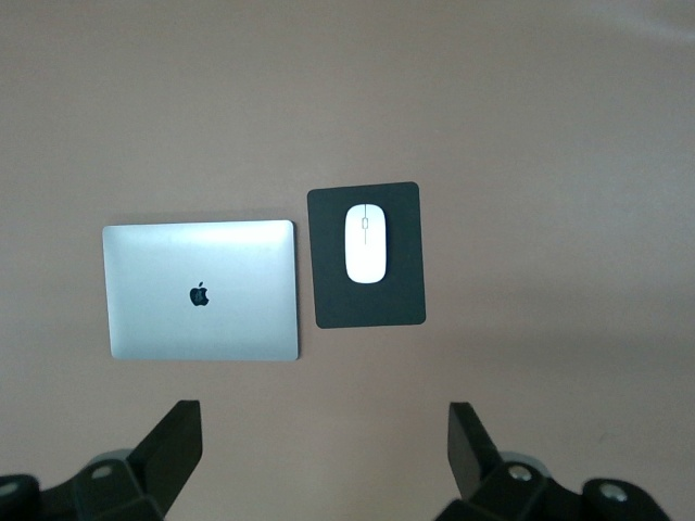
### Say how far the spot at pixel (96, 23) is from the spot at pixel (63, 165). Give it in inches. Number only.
8.7

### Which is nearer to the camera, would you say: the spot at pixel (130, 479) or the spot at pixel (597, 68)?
spot at pixel (130, 479)

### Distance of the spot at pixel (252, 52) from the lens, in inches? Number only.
24.2

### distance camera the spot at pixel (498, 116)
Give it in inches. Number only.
23.2

